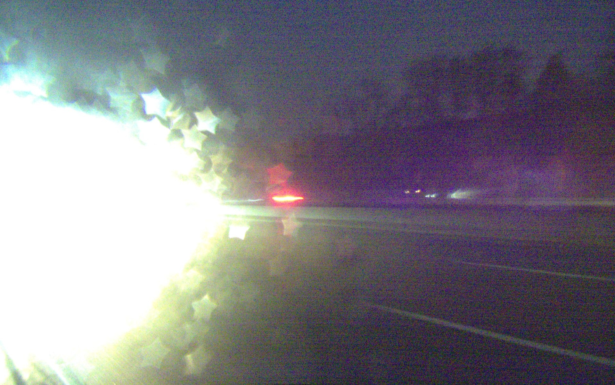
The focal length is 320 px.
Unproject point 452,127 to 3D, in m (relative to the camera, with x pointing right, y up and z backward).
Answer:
(20.61, 8.46, -43.95)

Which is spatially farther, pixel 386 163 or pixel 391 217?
pixel 386 163

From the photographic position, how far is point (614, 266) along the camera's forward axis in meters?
6.46

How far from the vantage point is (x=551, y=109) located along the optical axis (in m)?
39.8

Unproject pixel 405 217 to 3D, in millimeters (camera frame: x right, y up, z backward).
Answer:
(4257, -1051, -13309)

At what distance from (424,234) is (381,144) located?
1341 inches

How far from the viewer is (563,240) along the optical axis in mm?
9742

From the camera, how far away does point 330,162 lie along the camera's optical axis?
54011 mm

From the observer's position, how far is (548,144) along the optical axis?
3433cm

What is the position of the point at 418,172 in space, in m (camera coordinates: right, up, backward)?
(14.70, 2.31, -40.68)

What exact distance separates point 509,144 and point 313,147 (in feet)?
97.1

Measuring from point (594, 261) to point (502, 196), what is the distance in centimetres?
2813

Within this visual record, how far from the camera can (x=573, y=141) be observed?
3183 centimetres

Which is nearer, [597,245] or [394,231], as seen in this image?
[597,245]

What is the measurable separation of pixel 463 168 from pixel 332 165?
72.2 ft

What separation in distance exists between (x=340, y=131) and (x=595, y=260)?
5935cm

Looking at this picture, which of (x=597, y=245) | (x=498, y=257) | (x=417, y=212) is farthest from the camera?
(x=417, y=212)

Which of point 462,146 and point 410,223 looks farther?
point 462,146

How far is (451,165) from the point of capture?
1470 inches

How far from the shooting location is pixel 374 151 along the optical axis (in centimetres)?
4462

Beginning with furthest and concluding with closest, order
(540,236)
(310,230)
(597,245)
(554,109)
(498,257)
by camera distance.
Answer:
(554,109) → (310,230) → (540,236) → (597,245) → (498,257)

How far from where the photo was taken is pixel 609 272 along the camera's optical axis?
584 centimetres

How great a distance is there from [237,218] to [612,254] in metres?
17.6
